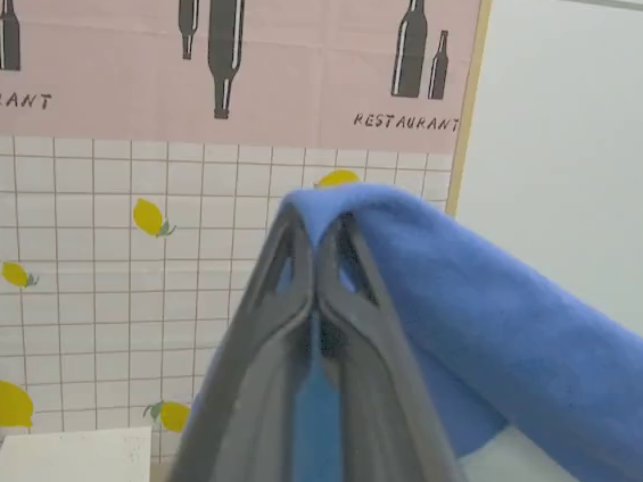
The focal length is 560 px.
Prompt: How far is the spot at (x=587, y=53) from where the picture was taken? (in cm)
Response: Estimated at 110.8cm.

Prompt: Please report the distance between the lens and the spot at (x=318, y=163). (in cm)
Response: The depth is 84.0cm.

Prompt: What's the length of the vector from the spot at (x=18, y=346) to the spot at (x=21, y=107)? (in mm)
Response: Close to 357mm.

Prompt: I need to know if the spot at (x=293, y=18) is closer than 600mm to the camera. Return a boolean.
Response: False

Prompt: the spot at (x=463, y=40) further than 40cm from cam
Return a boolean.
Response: True

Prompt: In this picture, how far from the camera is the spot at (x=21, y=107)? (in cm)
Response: About 69.7cm.

